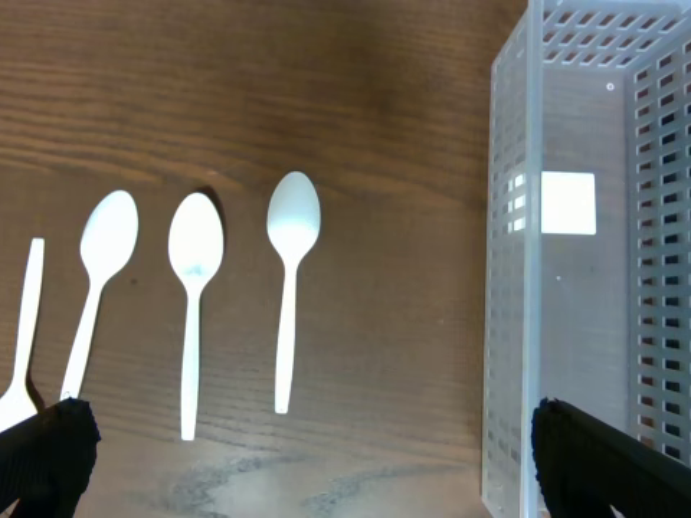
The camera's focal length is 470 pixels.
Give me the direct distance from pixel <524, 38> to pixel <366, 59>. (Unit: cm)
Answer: About 11.2 centimetres.
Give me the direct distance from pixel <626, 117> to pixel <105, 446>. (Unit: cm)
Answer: About 44.0 centimetres.
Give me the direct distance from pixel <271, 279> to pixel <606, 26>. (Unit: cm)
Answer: About 27.7 centimetres.
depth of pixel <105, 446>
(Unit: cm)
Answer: About 30.4 centimetres.
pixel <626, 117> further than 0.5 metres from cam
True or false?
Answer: False.
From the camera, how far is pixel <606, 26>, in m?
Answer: About 0.315 metres.
